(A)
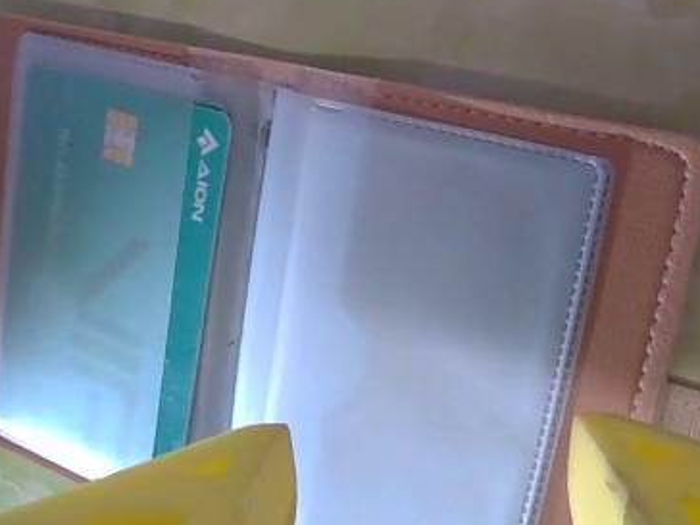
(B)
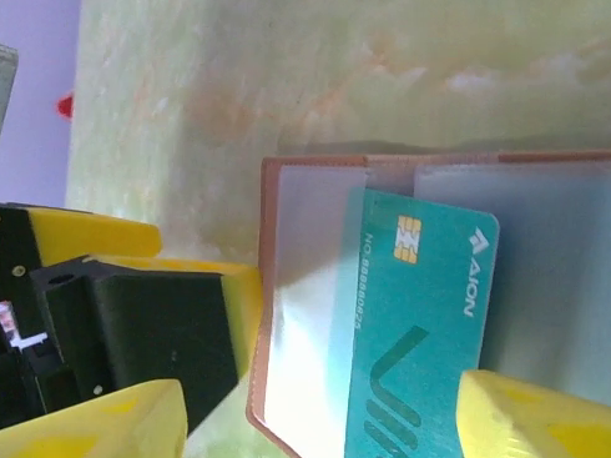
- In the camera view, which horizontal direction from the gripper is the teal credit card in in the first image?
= left
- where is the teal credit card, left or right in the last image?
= right
